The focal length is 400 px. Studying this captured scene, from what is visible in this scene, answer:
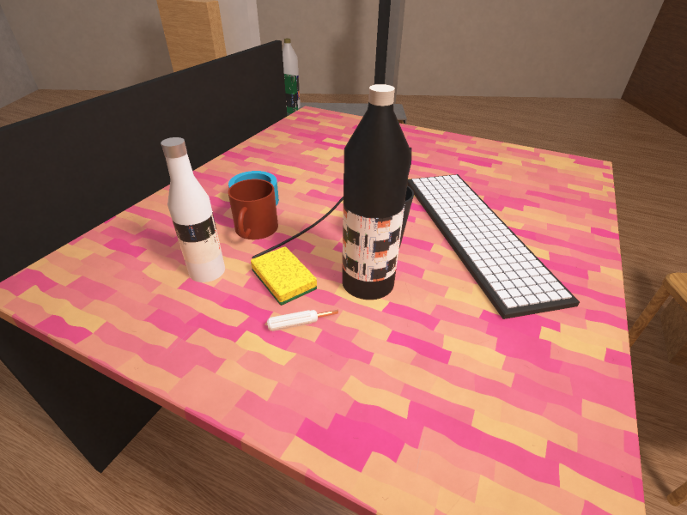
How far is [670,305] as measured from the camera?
5.013ft

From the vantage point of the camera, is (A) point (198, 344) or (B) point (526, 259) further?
(B) point (526, 259)

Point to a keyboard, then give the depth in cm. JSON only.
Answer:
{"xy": [490, 249], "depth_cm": 71.2}

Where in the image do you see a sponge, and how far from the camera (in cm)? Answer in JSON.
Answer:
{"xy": [283, 275], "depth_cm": 63.7}

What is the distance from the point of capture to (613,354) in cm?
55.5

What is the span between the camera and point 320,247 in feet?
2.42

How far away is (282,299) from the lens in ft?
2.01

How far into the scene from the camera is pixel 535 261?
0.69 m

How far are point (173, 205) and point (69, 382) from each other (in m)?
0.64

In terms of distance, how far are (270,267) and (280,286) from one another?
0.05 metres

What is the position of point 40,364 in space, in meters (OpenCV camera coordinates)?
(-0.646, 0.228, 0.845)

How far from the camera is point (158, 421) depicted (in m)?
1.21

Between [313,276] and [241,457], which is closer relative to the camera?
[313,276]

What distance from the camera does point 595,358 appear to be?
1.804 feet

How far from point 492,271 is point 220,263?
0.46 metres

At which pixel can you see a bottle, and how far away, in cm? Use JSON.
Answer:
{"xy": [191, 215], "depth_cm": 57.8}

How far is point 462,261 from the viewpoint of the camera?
70.5cm

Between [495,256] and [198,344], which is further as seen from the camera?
[495,256]

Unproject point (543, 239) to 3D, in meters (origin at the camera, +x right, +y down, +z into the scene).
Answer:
(0.386, -0.034, 0.765)

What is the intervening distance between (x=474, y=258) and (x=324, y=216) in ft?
1.00
